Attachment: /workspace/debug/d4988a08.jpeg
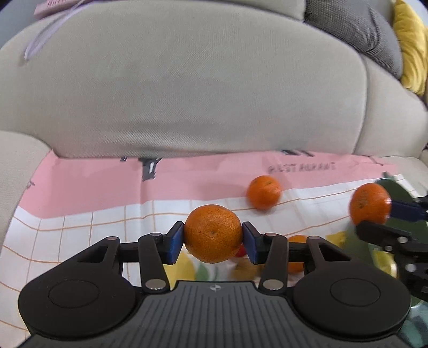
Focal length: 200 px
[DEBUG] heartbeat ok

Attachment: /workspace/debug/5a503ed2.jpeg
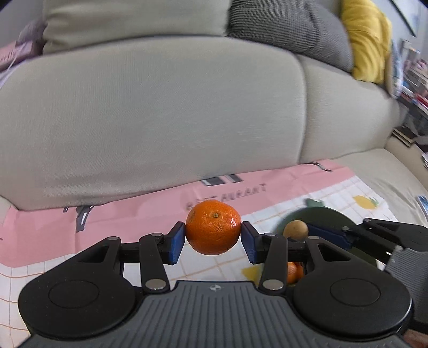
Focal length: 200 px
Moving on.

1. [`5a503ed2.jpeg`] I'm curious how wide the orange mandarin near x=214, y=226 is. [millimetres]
40
